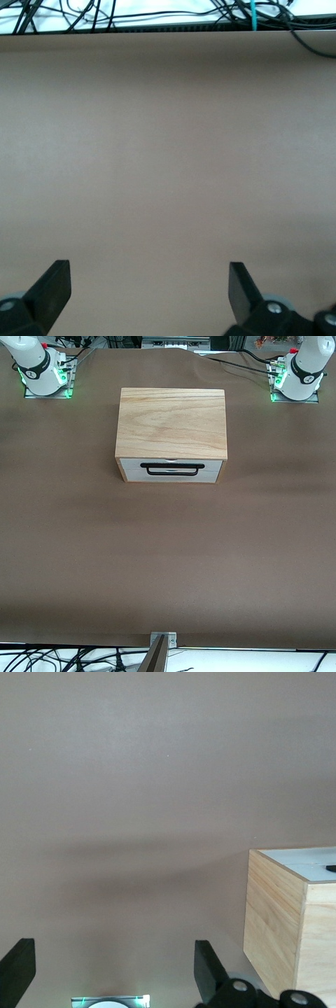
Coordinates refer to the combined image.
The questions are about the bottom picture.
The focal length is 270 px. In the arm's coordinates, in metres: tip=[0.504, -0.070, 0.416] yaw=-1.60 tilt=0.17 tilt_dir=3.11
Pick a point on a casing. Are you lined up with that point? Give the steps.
Casing: at (298, 924)
Spot straight below the gripper: (128, 820)
Error right in the image: about 0.268 m
Error up in the image: about -0.134 m
Image right, in the arm's axes = (cos(yaw), sin(yaw)) = (cos(-1.60), sin(-1.60)) = (-0.029, -1.000)
Image up, in the arm's axes = (-sin(yaw), cos(yaw)) = (1.000, -0.029)
Move = error right * image right + error up * image up = 0.268 * (-0.029, -1.000) + (-0.134) * (1.000, -0.029) = (-0.142, -0.264) m
Target = tip + move = (0.504, -0.070) + (-0.142, -0.264) = (0.362, -0.334) m
Distance to move = sqrt((-0.142)^2 + (-0.264)^2) = 0.300 m
Lined up (within 0.02 m)? 0.300 >= 0.02, so no
